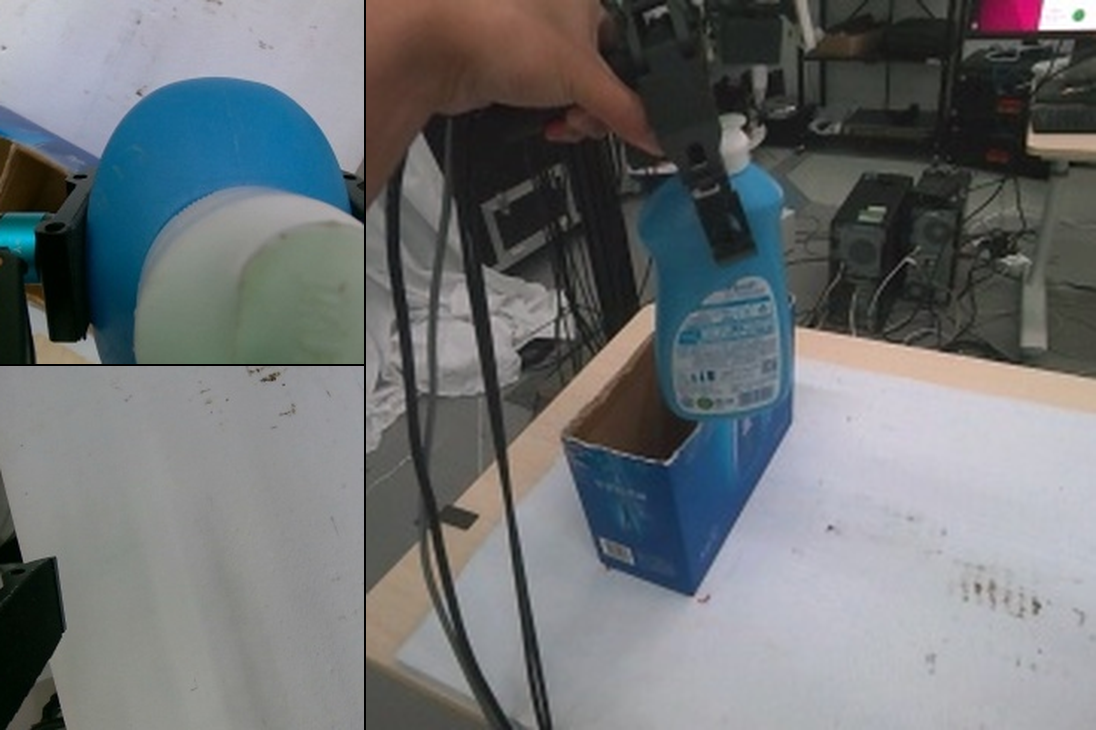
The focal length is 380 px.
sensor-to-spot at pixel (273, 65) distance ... 16.5 inches
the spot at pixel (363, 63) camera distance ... 16.6 inches
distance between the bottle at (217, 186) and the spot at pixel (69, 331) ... 1.8 inches
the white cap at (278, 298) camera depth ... 2.0 inches
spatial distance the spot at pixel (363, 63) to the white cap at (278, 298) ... 17.4 inches
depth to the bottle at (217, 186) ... 3.0 inches
